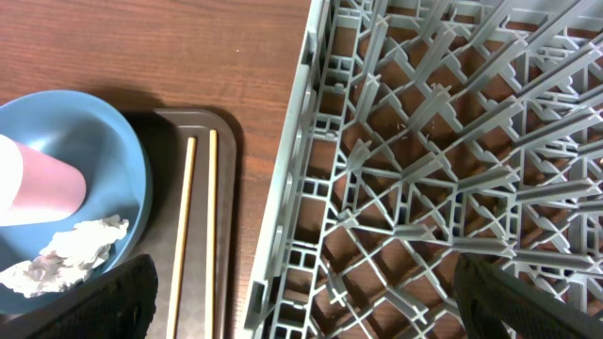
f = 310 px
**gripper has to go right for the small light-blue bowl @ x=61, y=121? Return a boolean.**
false

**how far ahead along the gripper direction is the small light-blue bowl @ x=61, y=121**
about 0.233 m

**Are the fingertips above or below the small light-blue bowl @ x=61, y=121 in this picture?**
below

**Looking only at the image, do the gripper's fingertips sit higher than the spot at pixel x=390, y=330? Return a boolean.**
true

